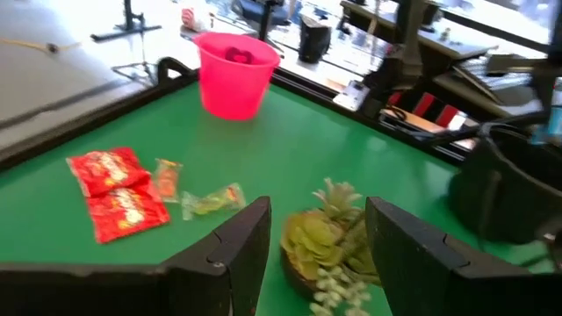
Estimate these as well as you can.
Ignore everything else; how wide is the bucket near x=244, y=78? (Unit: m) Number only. 0.123
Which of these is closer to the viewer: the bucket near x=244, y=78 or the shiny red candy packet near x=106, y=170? shiny red candy packet
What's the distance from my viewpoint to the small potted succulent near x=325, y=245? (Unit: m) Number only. 0.275
